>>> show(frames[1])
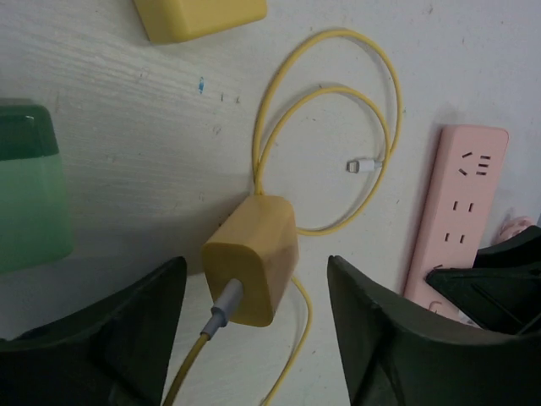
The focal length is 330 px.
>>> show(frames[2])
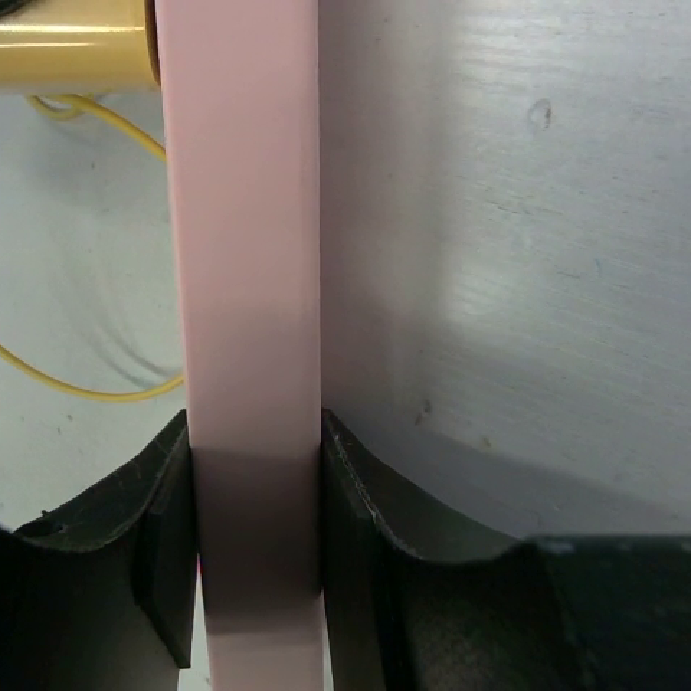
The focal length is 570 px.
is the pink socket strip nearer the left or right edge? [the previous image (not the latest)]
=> Right.
